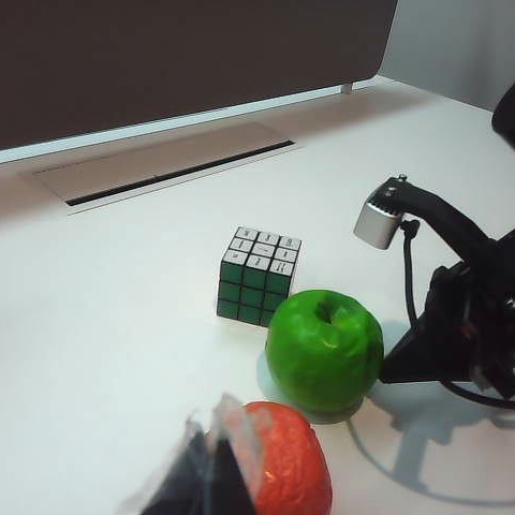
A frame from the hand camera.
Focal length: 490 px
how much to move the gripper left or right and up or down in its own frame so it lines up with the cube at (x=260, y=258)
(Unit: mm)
right 10mm, down 108mm
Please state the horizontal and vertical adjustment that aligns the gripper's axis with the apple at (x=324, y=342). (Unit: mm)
right 50mm, down 112mm
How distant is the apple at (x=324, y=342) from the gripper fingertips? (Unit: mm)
212mm
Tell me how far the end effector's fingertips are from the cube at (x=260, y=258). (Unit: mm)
296mm
